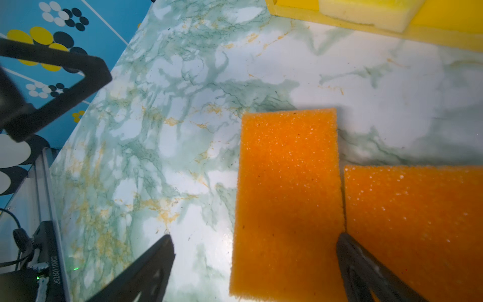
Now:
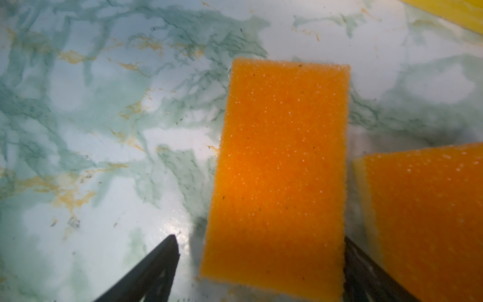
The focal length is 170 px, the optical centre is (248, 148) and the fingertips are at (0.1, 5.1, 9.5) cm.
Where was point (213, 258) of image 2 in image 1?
[240, 279]
